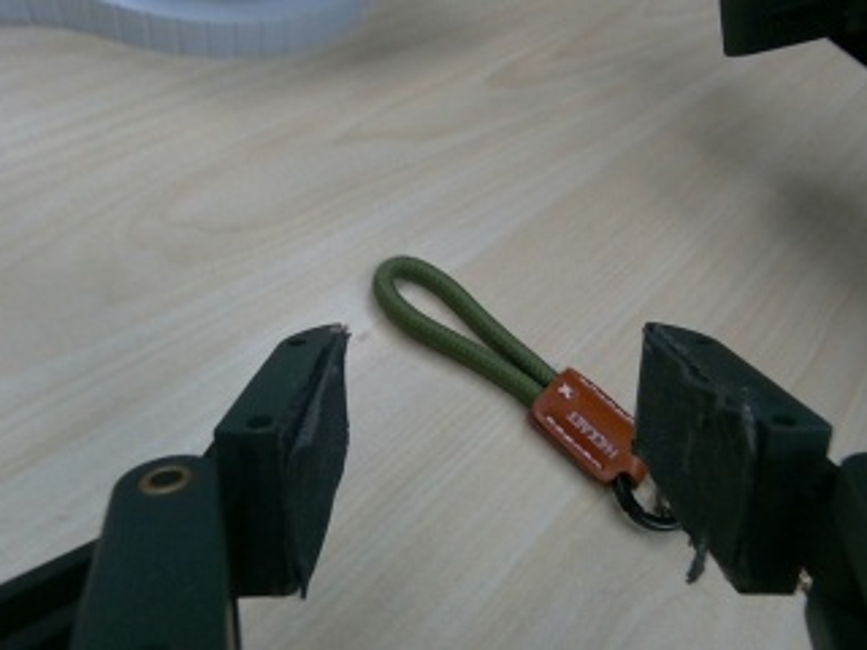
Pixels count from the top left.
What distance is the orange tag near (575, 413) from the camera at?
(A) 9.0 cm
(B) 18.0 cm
B
